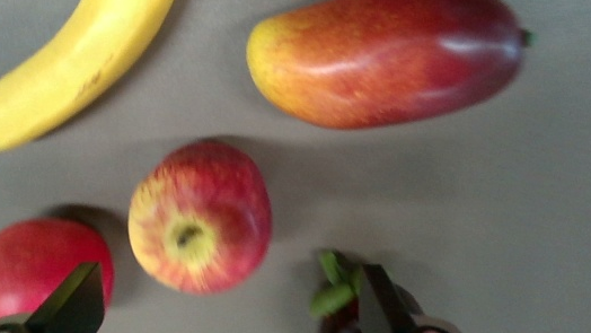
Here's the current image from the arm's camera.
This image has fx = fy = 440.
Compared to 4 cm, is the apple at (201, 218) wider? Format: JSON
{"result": true}
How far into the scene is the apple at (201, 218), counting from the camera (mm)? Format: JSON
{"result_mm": 198}
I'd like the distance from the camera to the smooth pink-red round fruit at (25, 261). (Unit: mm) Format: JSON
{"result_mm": 225}
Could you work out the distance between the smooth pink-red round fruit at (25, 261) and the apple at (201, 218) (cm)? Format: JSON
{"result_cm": 10.3}
